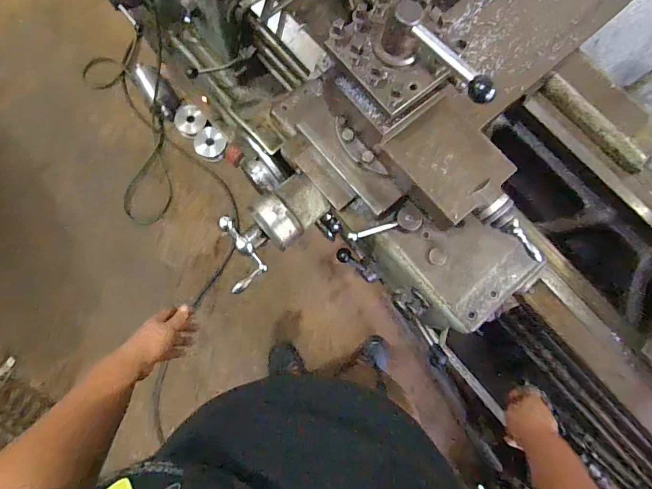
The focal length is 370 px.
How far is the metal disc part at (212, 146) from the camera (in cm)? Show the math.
Opposite edges: (210, 125), (210, 161)
True span ≈ 14.3 cm
Span in the image = 161 − 125 = 36 px
Distance from the camera = focal length × true span ÷ span in the image = 370 × 14.3 ÷ 36 = 147.0 cm
